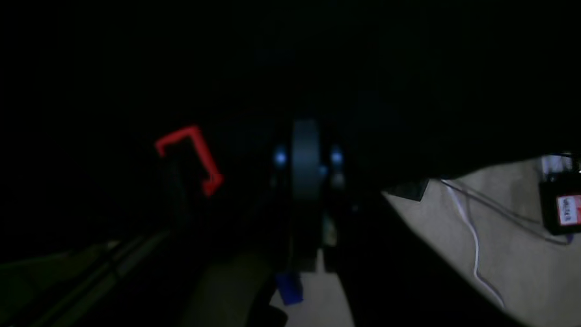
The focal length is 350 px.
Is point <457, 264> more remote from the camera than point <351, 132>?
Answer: yes
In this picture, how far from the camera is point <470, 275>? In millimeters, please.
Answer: 1032
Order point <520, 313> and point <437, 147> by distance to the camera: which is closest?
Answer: point <437, 147>
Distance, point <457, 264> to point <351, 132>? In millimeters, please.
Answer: 1001
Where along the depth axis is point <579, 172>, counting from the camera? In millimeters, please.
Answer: 806
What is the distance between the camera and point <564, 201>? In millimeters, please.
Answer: 807
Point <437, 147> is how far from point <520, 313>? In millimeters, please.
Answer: 1127
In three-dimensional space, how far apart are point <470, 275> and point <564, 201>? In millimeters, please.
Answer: 348
